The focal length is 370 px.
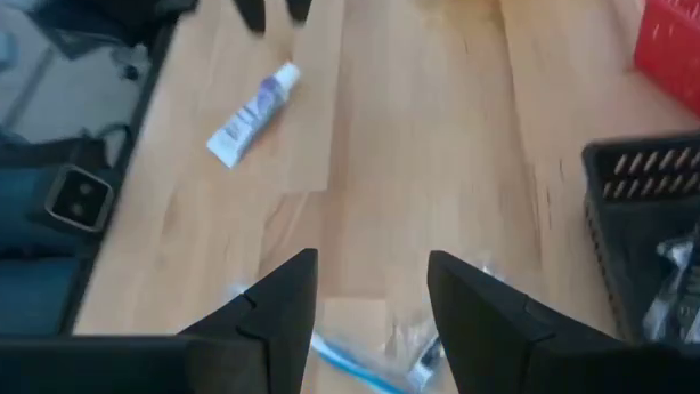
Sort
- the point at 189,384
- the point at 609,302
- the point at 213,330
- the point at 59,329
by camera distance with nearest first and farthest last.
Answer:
the point at 189,384 → the point at 213,330 → the point at 609,302 → the point at 59,329

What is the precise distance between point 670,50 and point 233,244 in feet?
1.016

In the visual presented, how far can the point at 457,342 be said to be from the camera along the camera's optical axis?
85 millimetres

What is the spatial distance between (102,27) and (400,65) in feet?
1.233

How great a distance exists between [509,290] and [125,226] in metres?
0.322

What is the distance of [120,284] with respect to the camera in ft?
0.942

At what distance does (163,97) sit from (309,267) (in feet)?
1.140

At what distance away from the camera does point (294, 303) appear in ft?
0.250

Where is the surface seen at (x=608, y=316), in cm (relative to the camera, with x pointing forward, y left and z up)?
(20.1, -14.0, -6.5)

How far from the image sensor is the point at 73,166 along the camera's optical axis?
29.1 centimetres

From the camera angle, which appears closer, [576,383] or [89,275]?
[576,383]

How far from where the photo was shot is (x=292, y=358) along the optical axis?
0.249ft

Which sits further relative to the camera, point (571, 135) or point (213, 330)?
point (571, 135)

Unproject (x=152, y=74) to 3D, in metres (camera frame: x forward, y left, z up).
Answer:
(0.386, 0.208, 0.128)

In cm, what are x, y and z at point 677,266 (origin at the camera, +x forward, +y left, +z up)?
(20.1, -17.7, -3.8)

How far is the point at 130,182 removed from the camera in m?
0.330

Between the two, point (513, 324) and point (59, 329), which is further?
point (59, 329)

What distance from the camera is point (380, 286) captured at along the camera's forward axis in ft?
0.780

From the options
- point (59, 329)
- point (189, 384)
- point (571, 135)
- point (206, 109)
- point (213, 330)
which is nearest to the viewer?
point (189, 384)

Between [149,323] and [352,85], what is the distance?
0.242 meters

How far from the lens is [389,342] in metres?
0.222

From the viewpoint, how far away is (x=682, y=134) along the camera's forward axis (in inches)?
7.19

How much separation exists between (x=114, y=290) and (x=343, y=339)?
0.622 ft
